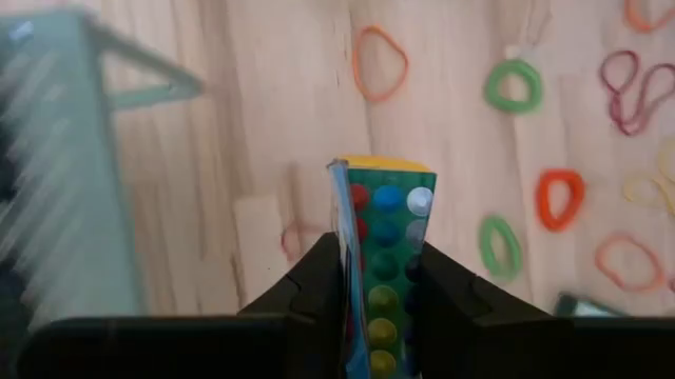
| point-to-point distance the point at 342,178–the small green packet near 385,215 | 1.4 centimeters |
| point-to-point distance the point at 142,145–the point at 93,284 | 18.4 centimeters |
| point-to-point distance the point at 440,59–the point at 243,194 | 22.5 centimeters |
| point-to-point distance the point at 458,292–the point at 615,70 | 37.3 centimeters |
| the small green packet near 385,215 distance from viewpoint | 8.3 centimeters |
| less depth (the point at 93,284 vs the point at 615,70) | the point at 93,284 |
| camera range to the point at 440,59 | 31.9 centimeters |
